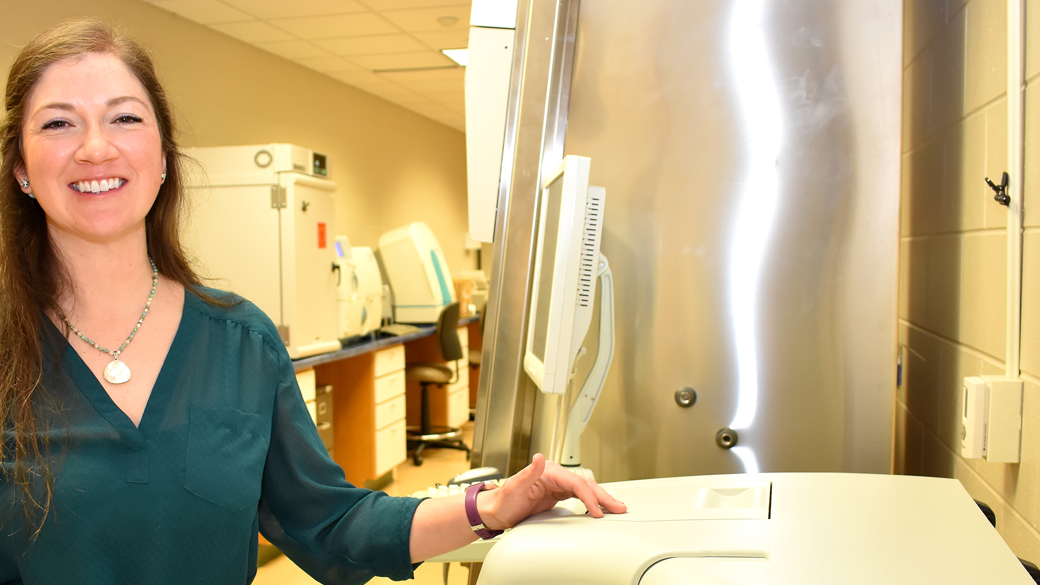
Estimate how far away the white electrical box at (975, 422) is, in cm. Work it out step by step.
Edge pixels: (975, 376), (972, 458)
Real span ~ 11.9 cm
Span in the image = sqrt((975 - 972)**2 + (458 - 376)**2) = 82 px
Focal length ~ 840 px
Distance from the camera = focal length * real span / span in the image = 840 * 11.9 / 82 = 121.9 cm
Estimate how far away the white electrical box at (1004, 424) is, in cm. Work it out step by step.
Edge pixels: (1002, 375), (1002, 462)
Real span ~ 12.1 cm
Span in the image = 462 - 375 = 87 px
Distance from the camera = focal length * real span / span in the image = 840 * 12.1 / 87 = 116.8 cm
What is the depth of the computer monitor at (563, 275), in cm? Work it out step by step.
Edge pixels: (578, 156), (551, 393)
Real span ~ 38.6 cm
Span in the image = sqrt((578 - 551)**2 + (393 - 156)**2) = 239 px
Distance from the camera = focal length * real span / span in the image = 840 * 38.6 / 239 = 135.7 cm
